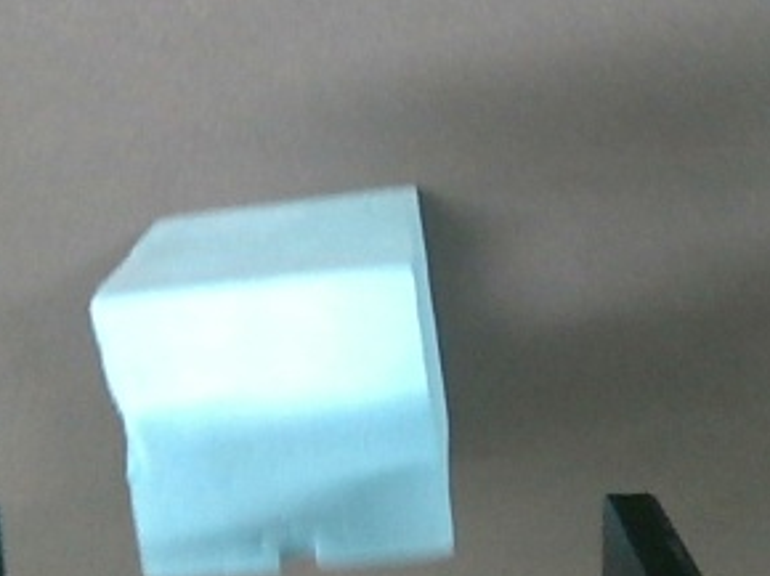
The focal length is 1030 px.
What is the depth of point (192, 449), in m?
0.194
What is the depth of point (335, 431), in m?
0.191
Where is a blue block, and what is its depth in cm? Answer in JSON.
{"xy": [282, 391], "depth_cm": 19.0}
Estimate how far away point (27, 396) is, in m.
0.258
